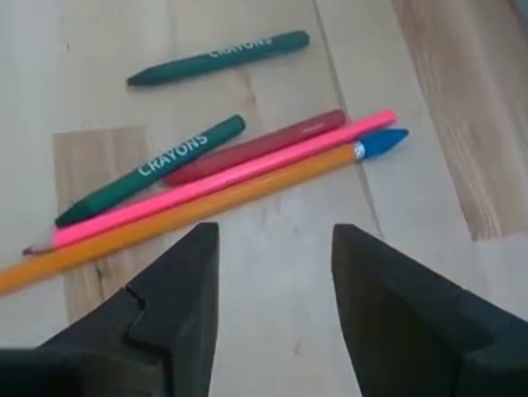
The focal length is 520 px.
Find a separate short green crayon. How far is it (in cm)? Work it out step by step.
Position in the image: (149, 173)
Edge pixels: (56, 226), (243, 120)
Span in the image = √((243 - 56)² + (226 - 120)²) = 215 px
True span ≈ 8.8 cm
Depth = focal length × true span / span in the image = 520 × 8.8 / 215 = 21.3 cm
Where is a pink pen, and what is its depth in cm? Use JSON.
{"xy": [68, 236], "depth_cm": 19.5}
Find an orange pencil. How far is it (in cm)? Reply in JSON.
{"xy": [45, 264], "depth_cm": 19.1}
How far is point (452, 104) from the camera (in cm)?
26.0
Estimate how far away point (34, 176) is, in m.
0.206
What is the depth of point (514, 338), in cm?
6.0
